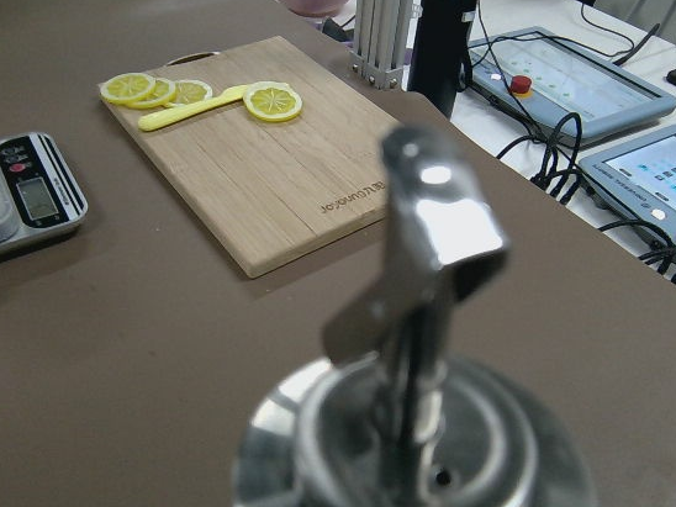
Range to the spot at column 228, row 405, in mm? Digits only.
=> 373
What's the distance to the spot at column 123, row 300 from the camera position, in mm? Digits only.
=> 430
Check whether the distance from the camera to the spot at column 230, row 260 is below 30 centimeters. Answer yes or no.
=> no
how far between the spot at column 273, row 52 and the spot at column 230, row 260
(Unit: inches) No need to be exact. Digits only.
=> 13
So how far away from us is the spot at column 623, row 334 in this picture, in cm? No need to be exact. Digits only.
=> 44
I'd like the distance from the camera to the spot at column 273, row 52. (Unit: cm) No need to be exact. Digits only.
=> 70
